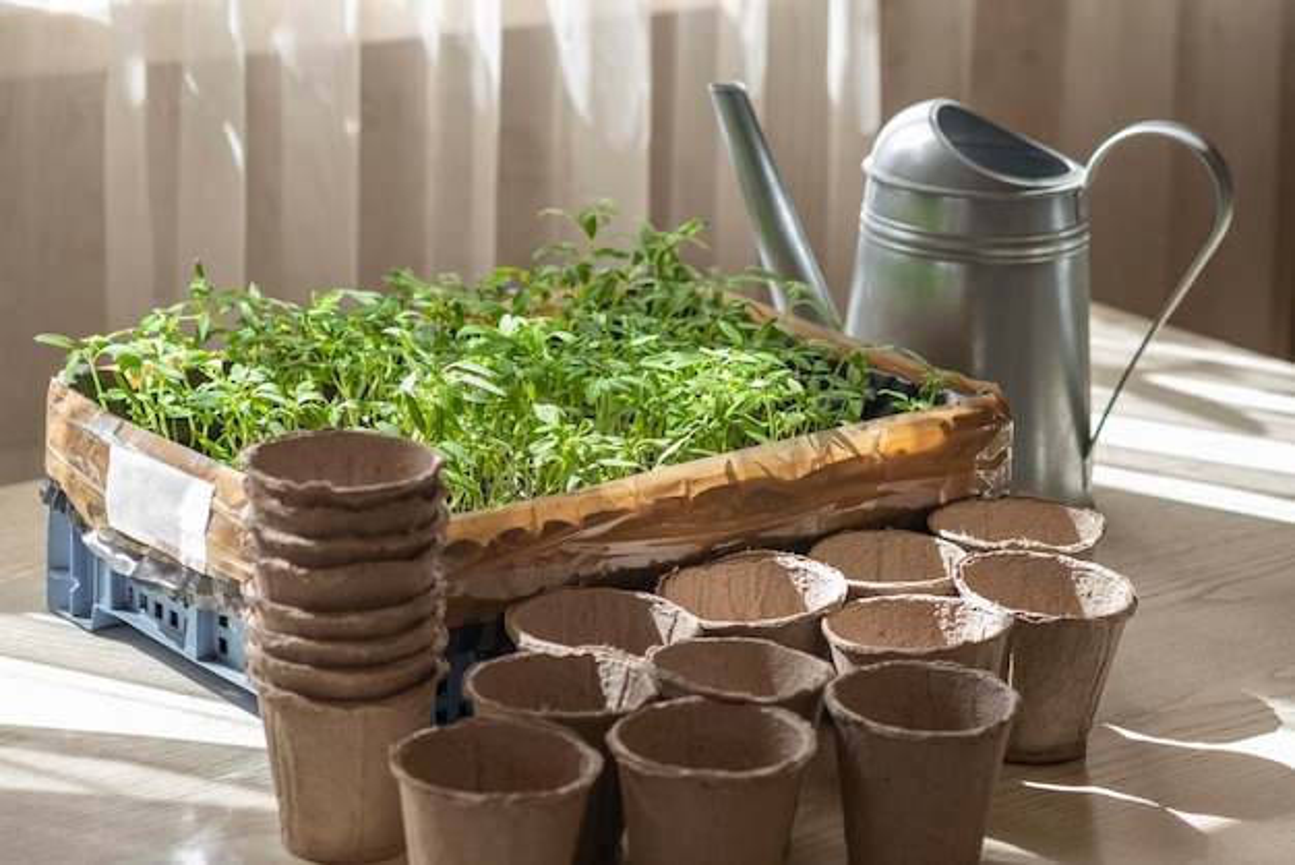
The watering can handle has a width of 0.07 m.
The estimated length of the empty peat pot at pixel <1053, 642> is 0.09 m.
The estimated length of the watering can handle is 0.17 m.
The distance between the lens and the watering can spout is 1.74 m.
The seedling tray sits 1.40 m from the camera.
